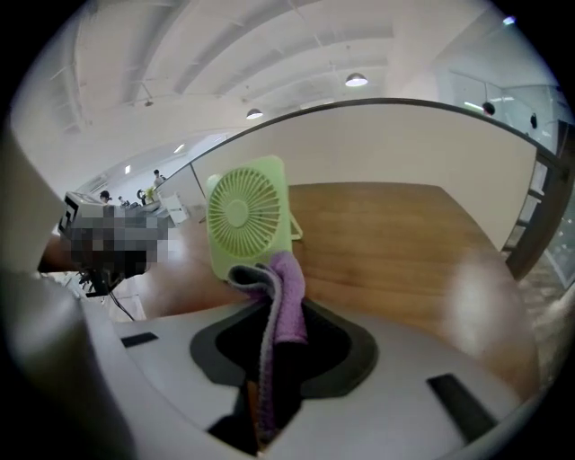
Could you estimate how far the fan at <244, 215> is from the camera in millimetres? Roughly is fine. Return JSON.
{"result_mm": 163}
Hey, which is nearer the camera, the cloth at <284, 297> or point <185, 159>? Return JSON.
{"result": "cloth at <284, 297>"}
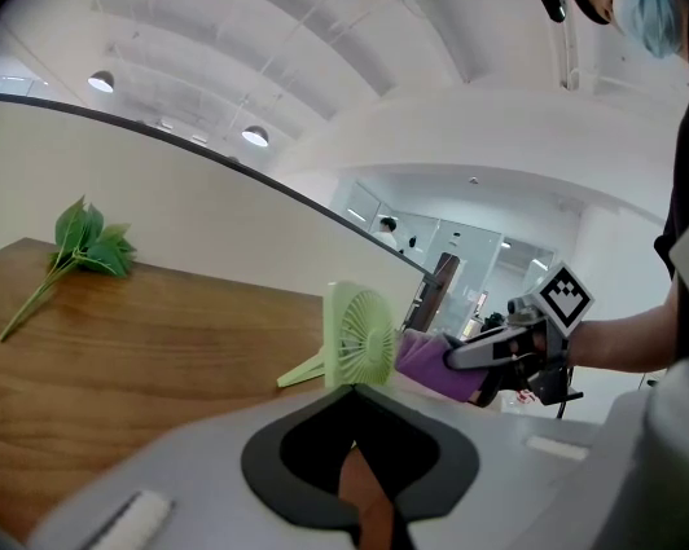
Could you estimate how far point <273, 240> is from the camera in millimetres? Roughly is fine. Return JSON.
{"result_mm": 510}
Hey, which is nearer the camera, point <491, 284> or the fan at <359, 338>? Return JSON.
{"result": "fan at <359, 338>"}
